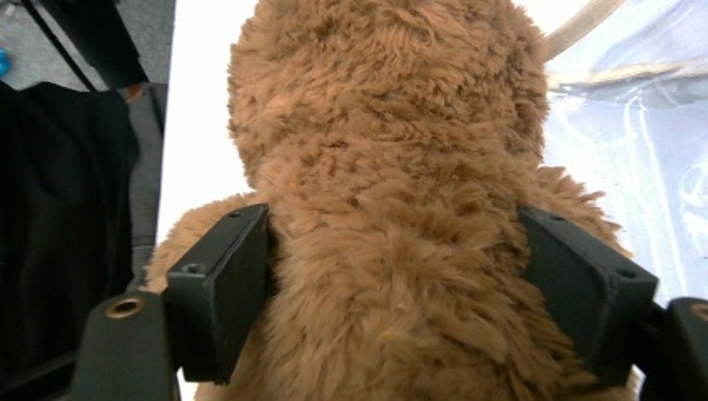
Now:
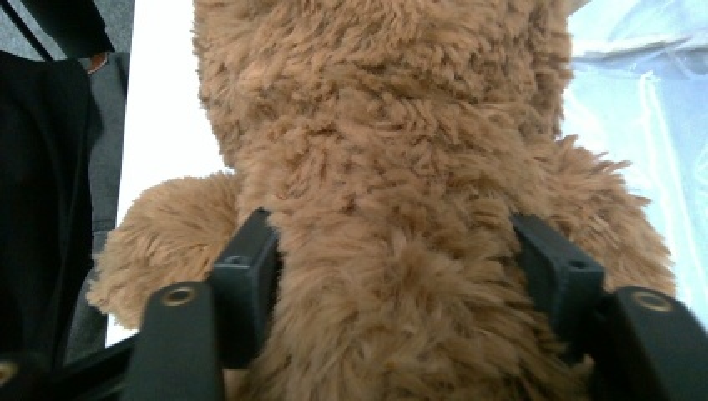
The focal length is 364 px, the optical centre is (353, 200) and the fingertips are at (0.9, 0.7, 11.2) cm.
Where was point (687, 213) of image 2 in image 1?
[673, 232]
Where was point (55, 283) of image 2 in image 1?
[103, 295]
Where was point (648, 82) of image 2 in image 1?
[634, 111]
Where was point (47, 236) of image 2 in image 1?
[95, 252]
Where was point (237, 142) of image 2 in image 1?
[260, 162]
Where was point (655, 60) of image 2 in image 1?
[642, 91]
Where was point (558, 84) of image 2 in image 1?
[536, 113]
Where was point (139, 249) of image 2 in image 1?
[170, 261]
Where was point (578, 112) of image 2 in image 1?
[564, 139]
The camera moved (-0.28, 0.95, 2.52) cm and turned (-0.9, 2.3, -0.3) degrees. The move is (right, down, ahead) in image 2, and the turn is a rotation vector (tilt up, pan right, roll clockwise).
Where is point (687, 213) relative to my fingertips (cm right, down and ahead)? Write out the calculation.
Match in image 1: (673, 232)
Lens distortion: small
Without the rotation = (673, 232) rotated by (0.9, -2.3, 0.3) degrees = (647, 227)
Disparity in x = 647 - 687 = -40 px
Pixels from centre = 647 - 353 = 294 px
Depth = (focal length · move right - pixels from centre · move ahead) / disparity = (364 · (-0.28) - 294 · 2.52) / (-40) = (-101.92 - 740.88) / (-40) = -842.8 / (-40) = 21.1 cm
Right of the camera = (x - centre x) · depth / focal length = (687 - 353) · 21.1 / 364 = 19.4 cm
Down from the camera = (y - centre y) · depth / focal length = (213 - 200) · 21.1 / 364 = 0.8 cm
Offset = (right, down, depth) - fingertips = (19.4, 0.8, 21.1) - (0.9, 0.7, 11.2) = (18.5, 0.1, 9.9) cm
Between the fingers? no
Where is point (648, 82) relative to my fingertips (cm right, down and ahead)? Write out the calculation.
Match in image 1: (634, 111)
Lens distortion: small
Without the rotation = (634, 111) rotated by (0.9, -2.3, 0.3) degrees = (613, 109)
Disparity in x = 613 - 648 = -35 px
Pixels from centre = 613 - 353 = 260 px
Depth = (focal length · move right - pixels from centre · move ahead) / disparity = (364 · (-0.28) - 260 · 2.52) / (-35) = (-101.92 - 655.2) / (-35) = -757.12 / (-35) = 21.6 cm
Right of the camera ≈ 17.7 cm
Down from the camera ≈ -7.1 cm
Offset = (right, down, depth) - fingertips = (17.7, -7.1, 21.6) - (0.9, 0.7, 11.2) = (16.8, -7.8, 10.4) cm
Between the fingers? no
